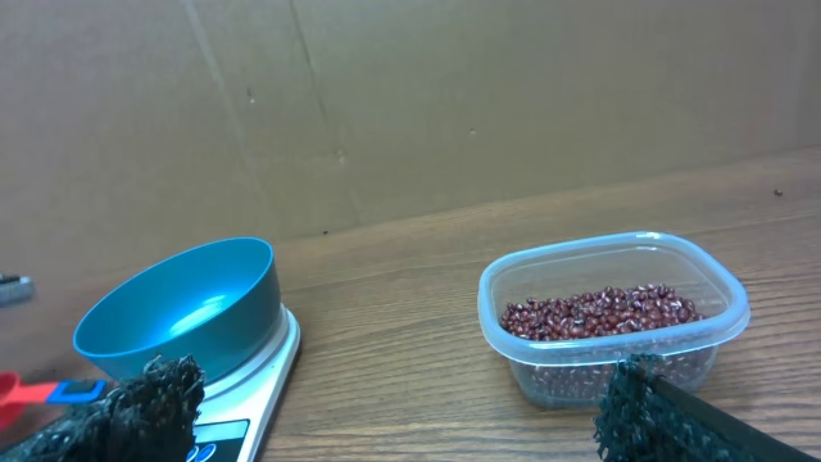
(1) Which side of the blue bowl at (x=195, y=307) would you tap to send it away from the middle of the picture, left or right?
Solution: Right
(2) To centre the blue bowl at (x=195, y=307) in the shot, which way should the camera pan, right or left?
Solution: Left
